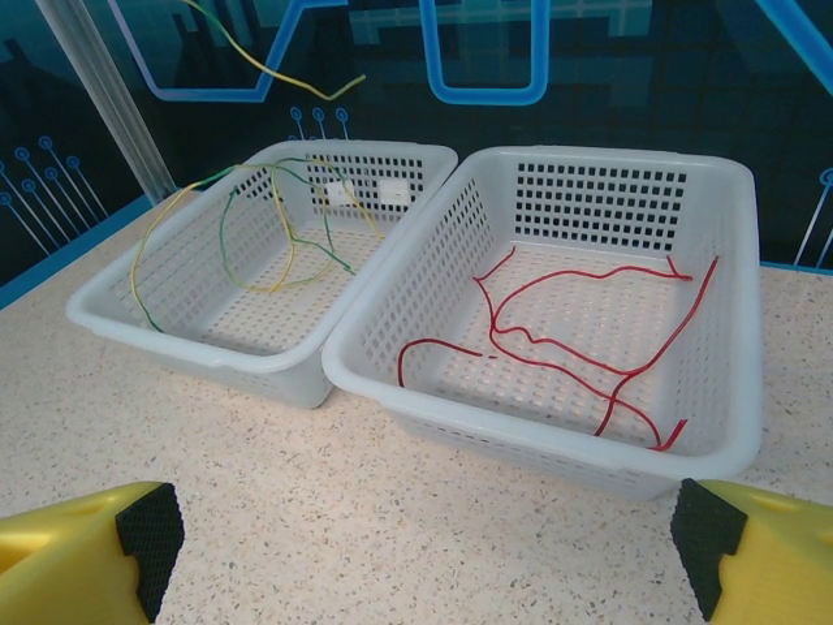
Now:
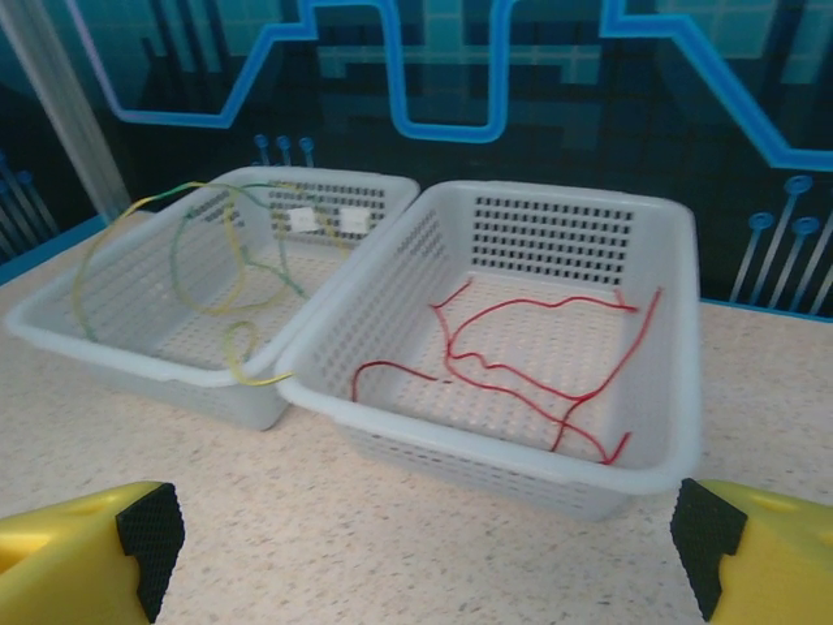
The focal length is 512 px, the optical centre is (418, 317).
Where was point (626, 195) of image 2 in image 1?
[679, 156]
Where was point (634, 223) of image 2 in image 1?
[687, 185]
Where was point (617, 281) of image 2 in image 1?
[669, 247]
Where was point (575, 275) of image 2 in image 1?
[624, 242]
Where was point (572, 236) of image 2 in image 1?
[620, 201]
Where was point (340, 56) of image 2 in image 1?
[372, 21]
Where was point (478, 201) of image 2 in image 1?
[520, 167]
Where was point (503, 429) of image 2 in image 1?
[550, 405]
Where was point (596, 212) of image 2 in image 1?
[646, 175]
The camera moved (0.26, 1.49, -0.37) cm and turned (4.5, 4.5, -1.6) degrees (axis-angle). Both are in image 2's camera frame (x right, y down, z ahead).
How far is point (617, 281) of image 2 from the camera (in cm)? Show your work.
Same point in image 1: (669, 247)
Lens distortion: small
With the camera's turn undone = (669, 247) rotated by (-4.5, -4.5, 1.6) degrees = (621, 295)
Shift in y = 295 − 281 = 14 px
Pixels from centre = 295 − 317 = -22 px
Depth = (focal length × move down − pixels from centre × move ahead) / shift = (512 × 1.49 − (-22) × (-0.37)) / 14 = (762.88 − 8.14) / 14 = 754.74 / 14 = 53.9 cm
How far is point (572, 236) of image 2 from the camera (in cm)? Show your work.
Same point in image 1: (620, 201)
Lens distortion: small
With the camera's turn undone = (620, 201) rotated by (-4.5, -4.5, 1.6) degrees = (575, 250)
Shift in y = 250 − 236 = 14 px
Pixels from centre = 250 − 317 = -67 px
Depth = (focal length × move down − pixels from centre × move ahead) / shift = (512 × 1.49 − (-67) × (-0.37)) / 14 = (762.88 − 24.79) / 14 = 738.09 / 14 = 52.7 cm
